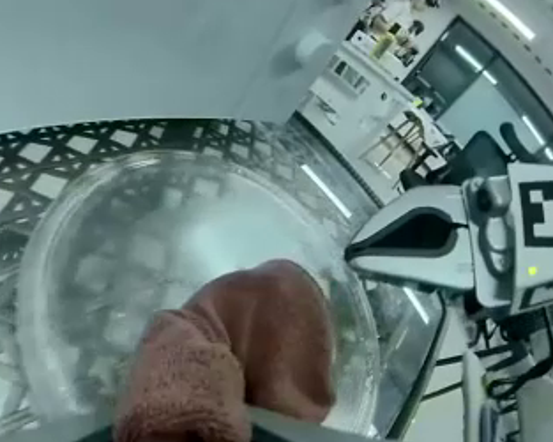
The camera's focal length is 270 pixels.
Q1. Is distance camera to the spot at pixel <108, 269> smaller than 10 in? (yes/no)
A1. Yes.

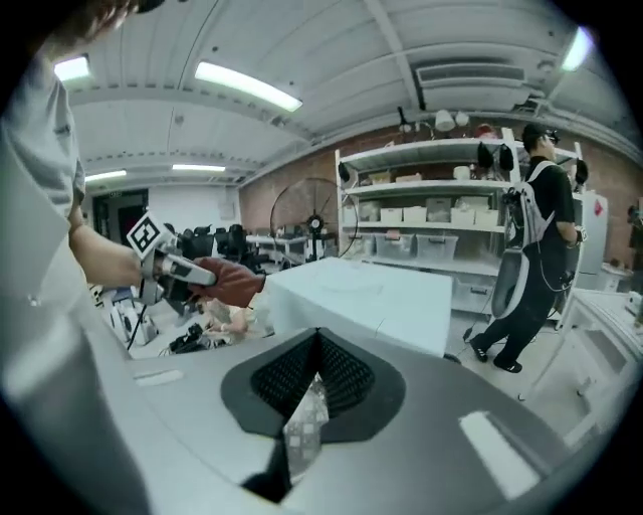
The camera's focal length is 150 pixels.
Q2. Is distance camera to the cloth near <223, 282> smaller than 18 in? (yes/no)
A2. Yes.

